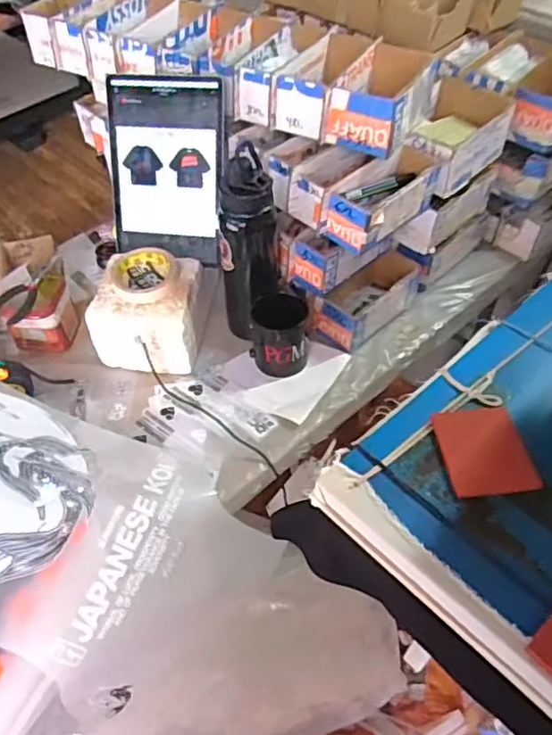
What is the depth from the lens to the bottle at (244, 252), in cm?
81.7
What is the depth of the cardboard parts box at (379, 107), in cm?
79.4
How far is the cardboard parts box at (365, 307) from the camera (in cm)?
90.8
